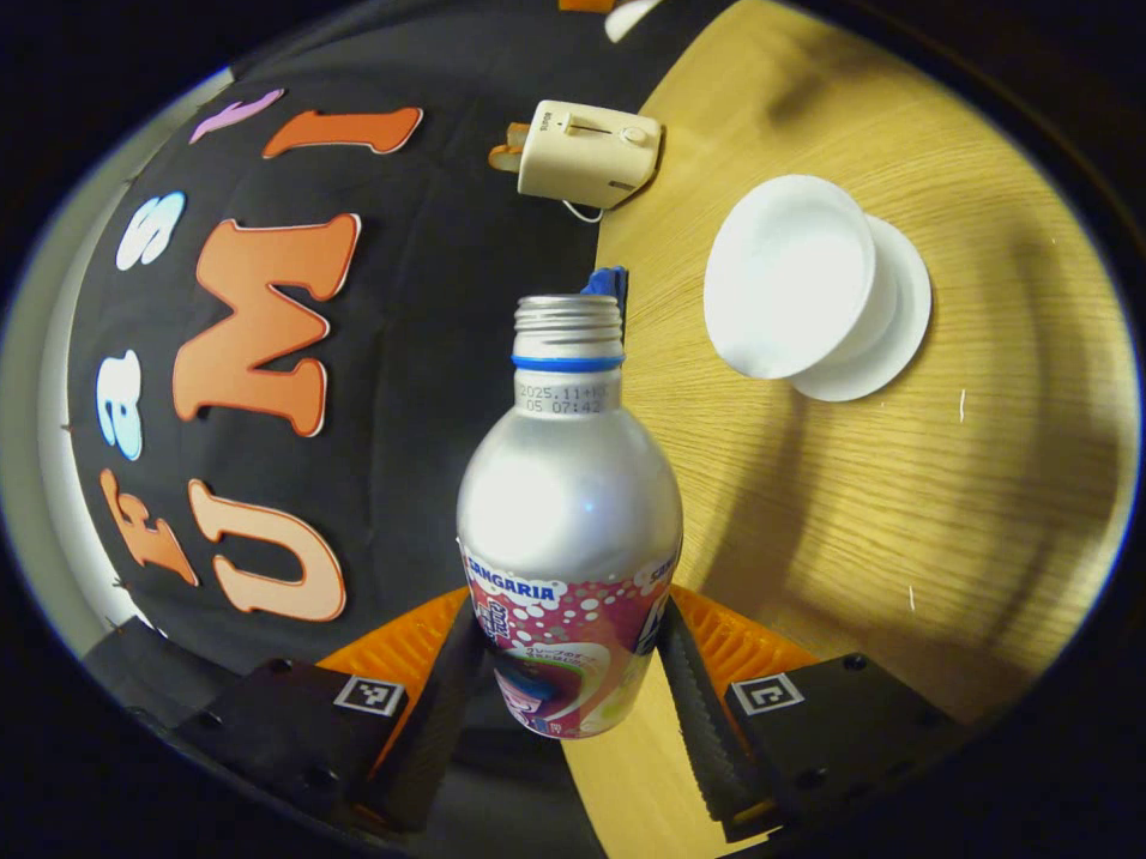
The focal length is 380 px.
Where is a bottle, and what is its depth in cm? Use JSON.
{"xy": [568, 515], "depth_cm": 8.4}
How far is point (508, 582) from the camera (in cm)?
8.9
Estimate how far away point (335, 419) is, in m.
0.518
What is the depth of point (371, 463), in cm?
54.7
